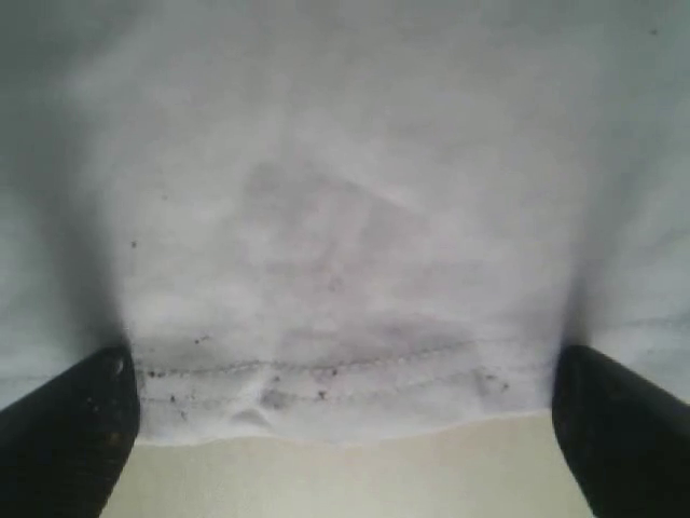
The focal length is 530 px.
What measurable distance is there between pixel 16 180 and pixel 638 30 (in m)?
0.124

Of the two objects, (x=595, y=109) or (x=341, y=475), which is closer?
(x=595, y=109)

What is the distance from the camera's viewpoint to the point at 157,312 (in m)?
0.115

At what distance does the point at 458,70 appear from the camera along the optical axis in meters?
0.103

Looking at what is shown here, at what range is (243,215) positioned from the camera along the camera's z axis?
110 millimetres

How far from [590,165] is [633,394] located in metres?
0.045

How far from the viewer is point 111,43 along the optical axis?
0.099m

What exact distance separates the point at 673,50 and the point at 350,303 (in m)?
0.081

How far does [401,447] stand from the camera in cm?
12.9

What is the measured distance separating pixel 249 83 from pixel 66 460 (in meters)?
0.075

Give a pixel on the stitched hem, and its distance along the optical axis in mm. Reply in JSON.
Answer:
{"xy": [325, 378], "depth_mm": 120}

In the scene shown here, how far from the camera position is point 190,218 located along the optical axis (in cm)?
11.0

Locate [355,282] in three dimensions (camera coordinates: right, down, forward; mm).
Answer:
(3, 10, 115)

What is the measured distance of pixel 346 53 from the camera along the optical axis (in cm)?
10.2

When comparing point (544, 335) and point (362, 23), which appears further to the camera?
point (544, 335)

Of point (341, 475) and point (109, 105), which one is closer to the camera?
point (109, 105)

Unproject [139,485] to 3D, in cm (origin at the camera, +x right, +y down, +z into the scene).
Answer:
(-4.9, 5.9, 12.8)

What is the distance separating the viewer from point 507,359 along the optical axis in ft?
0.403
